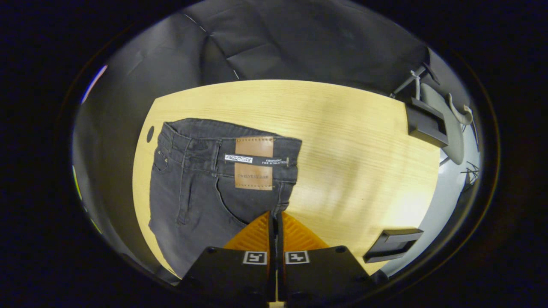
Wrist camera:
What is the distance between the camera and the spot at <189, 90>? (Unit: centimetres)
23.6 cm.

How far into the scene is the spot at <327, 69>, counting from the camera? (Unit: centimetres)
49.9 cm.

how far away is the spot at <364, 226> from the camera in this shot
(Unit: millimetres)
115 mm.

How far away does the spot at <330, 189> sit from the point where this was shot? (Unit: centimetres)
13.2 cm.

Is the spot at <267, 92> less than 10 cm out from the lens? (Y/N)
N.

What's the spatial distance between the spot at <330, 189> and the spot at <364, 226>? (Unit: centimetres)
7.1 cm.

